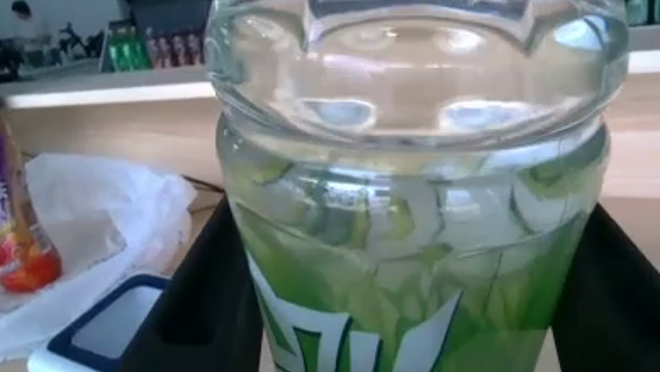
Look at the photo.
Prompt: How far is the surface at 643,62 from me, looking through this camera? In inches, please. Roughly is fine.
Response: 17 in

Prompt: Please tell me the depth of the surface at 136,174 as seen from the camera. In inches, please. Roughly is fine.
Response: 29 in

Prompt: Depth reading at the surface at 102,152? In inches, please. Roughly is fine.
Response: 39 in

Prompt: Next, the distance between the surface at 178,199 and the surface at 14,204. In inches, please. Roughly is fine.
Response: 7 in

Prompt: From the camera, how far is the surface at 14,204? In inches, please. Roughly is fine.
Response: 24 in

Prompt: Range to the surface at 51,179? In inches, please. Roughly is fine.
Response: 28 in

